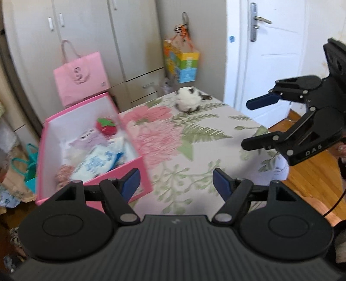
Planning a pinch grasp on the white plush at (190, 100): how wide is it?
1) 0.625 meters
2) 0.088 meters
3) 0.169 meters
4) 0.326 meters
2) 0.088 meters
